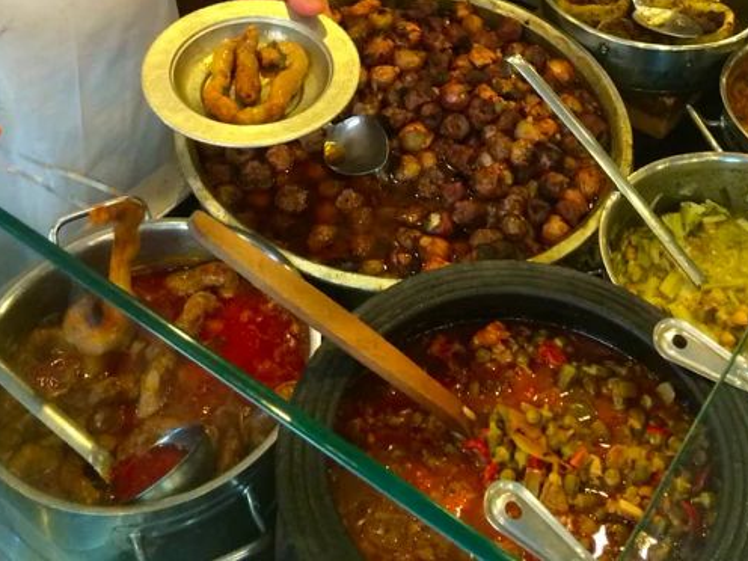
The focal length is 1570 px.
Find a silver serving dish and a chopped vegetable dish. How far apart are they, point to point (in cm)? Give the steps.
Silver serving dish: pixel (483, 6), depth ≈ 185.6 cm
Chopped vegetable dish: pixel (744, 284), depth ≈ 159.4 cm
Offset across the image ≈ 40.1 cm
Depth offset = 185.6 - 159.4 = 26.2 cm
Distance = √(offset across the image² + depth offset²) = √(40.1² + 26.2²) = 47.9 cm
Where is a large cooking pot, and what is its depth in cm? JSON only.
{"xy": [531, 306], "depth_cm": 135.9}
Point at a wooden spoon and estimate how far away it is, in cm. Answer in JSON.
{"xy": [331, 321], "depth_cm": 119.2}
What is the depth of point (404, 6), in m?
1.87
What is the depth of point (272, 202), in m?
1.63
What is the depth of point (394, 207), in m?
1.65
